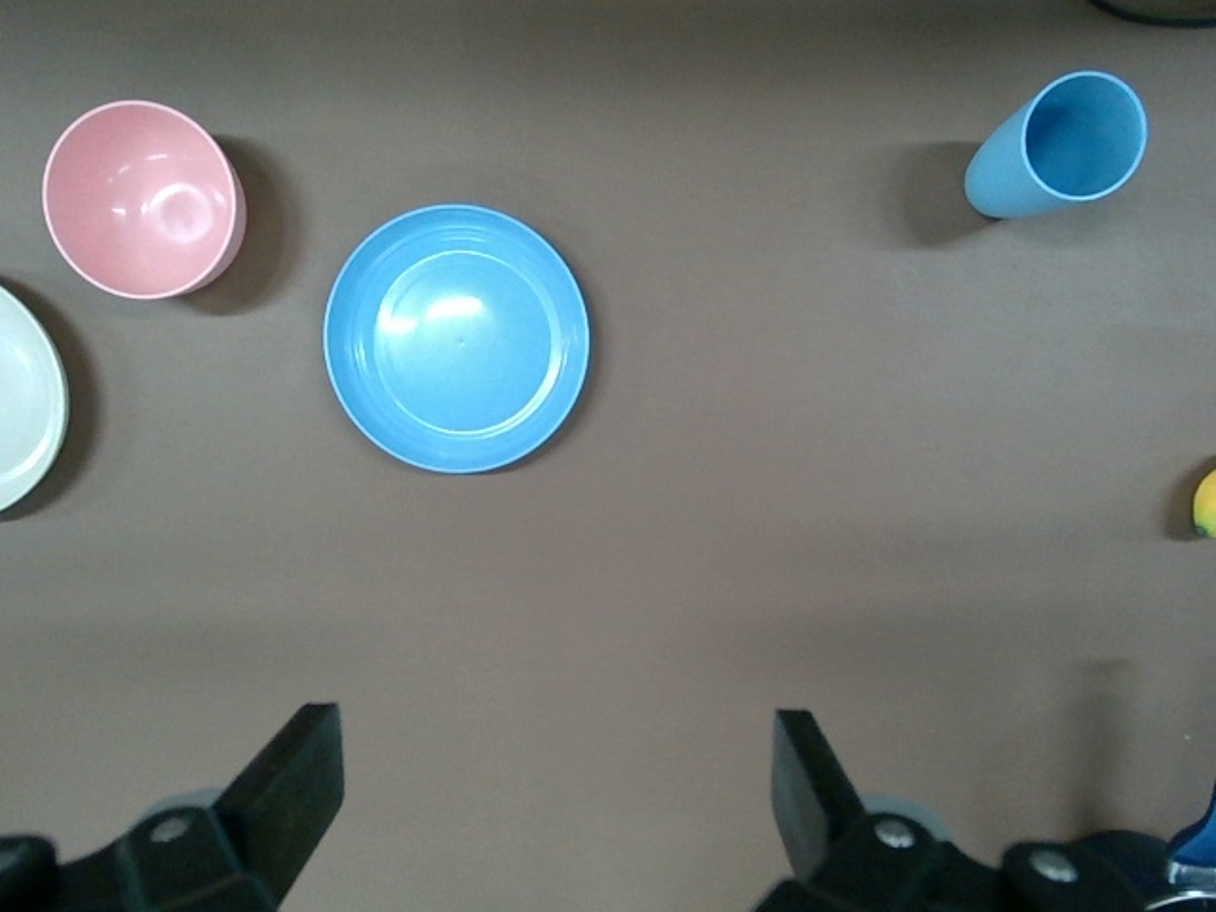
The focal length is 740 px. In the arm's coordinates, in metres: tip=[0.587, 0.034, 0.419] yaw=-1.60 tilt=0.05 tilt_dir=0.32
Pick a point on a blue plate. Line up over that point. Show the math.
Blue plate: pixel (458, 333)
Going straight down, the gripper lands at: (603, 497)
Offset right in the image ≈ -0.109 m
Offset up in the image ≈ 0.129 m
Image right, in the arm's axes = (cos(yaw), sin(yaw)) = (cos(-1.60), sin(-1.60)) = (-0.029, -1.000)
Image up, in the arm's axes = (-sin(yaw), cos(yaw)) = (1.000, -0.029)
Move = offset right * image right + offset up * image up = -0.109 * (-0.029, -1.000) + 0.129 * (1.000, -0.029) = (0.132, 0.105) m
New position = tip + move = (0.587, 0.034) + (0.132, 0.105) = (0.719, 0.139) m
Length of the move = sqrt(0.132^2 + 0.105^2) = 0.169 m
Lined up already (within 0.02 m)? 0.169 >= 0.02, so no
